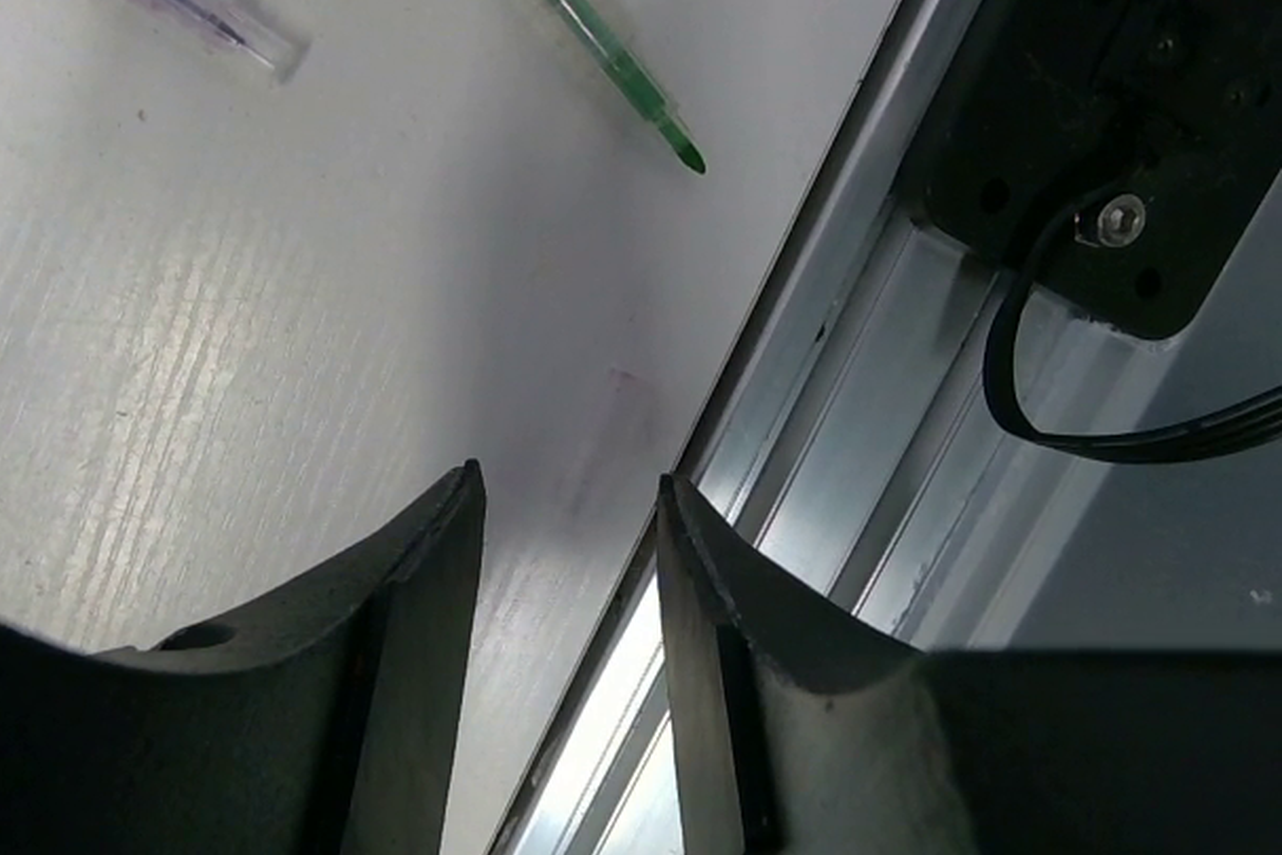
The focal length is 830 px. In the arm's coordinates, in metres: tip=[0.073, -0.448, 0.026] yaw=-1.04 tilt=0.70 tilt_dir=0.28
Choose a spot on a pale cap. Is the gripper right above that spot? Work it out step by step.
Pale cap: at (607, 442)
Spot straight below the gripper: (559, 467)
Offset right in the image ≈ 0.010 m
Offset up in the image ≈ 0.005 m
Image right, in the arm's axes = (cos(yaw), sin(yaw)) = (cos(-1.04), sin(-1.04)) = (0.506, -0.862)
Image up, in the arm's axes = (-sin(yaw), cos(yaw)) = (0.862, 0.506)
Move = offset right × image right + offset up × image up = 0.010 × (0.506, -0.862) + 0.005 × (0.862, 0.506) = (0.009, -0.006) m
Goal = tip + move = (0.073, -0.448) + (0.009, -0.006) = (0.082, -0.454) m
Length of the move = √(0.009² + (-0.006)²) = 0.011 m
Lined up (within 0.02 m)? 0.011 < 0.02, so yes
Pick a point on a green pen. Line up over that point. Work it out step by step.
Green pen: at (607, 55)
Spot straight below the gripper: (559, 467)
Offset right in the image ≈ 0.007 m
Offset up in the image ≈ 0.075 m
Image right, in the arm's axes = (cos(yaw), sin(yaw)) = (cos(-1.04), sin(-1.04)) = (0.506, -0.862)
Image up, in the arm's axes = (-sin(yaw), cos(yaw)) = (0.862, 0.506)
Move = offset right × image right + offset up × image up = 0.007 × (0.506, -0.862) + 0.075 × (0.862, 0.506) = (0.068, 0.032) m
Goal = tip + move = (0.073, -0.448) + (0.068, 0.032) = (0.141, -0.416) m
Length of the move = √(0.068² + 0.032²) = 0.075 m
Lined up to begin with (within 0.02 m)? 0.075 ≥ 0.02, so no
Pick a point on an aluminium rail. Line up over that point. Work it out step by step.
Aluminium rail: at (858, 366)
Spot straight below the gripper: (559, 467)
Offset right in the image ≈ 0.060 m
Offset up in the image ≈ 0.019 m
Image right, in the arm's axes = (cos(yaw), sin(yaw)) = (cos(-1.04), sin(-1.04)) = (0.506, -0.862)
Image up, in the arm's axes = (-sin(yaw), cos(yaw)) = (0.862, 0.506)
Move = offset right × image right + offset up × image up = 0.060 × (0.506, -0.862) + 0.019 × (0.862, 0.506) = (0.047, -0.042) m
Goal = tip + move = (0.073, -0.448) + (0.047, -0.042) = (0.120, -0.490) m
Length of the move = √(0.047² + (-0.042)²) = 0.063 m
Lined up to begin with (within 0.02 m)? 0.063 ≥ 0.02, so no
